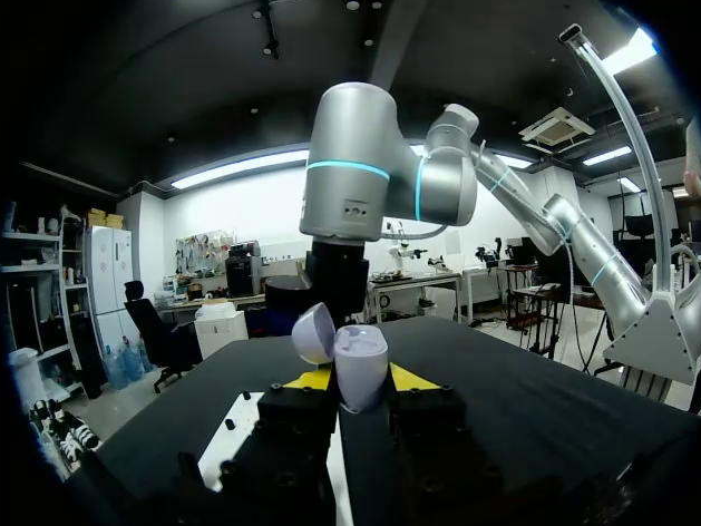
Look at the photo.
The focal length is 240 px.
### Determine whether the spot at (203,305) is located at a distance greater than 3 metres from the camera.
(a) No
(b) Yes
(a) No

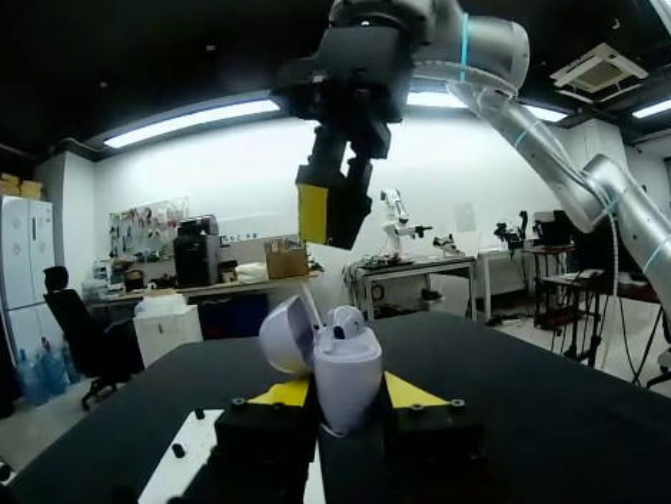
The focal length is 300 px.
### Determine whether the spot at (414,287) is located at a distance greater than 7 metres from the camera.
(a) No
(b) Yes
(a) No

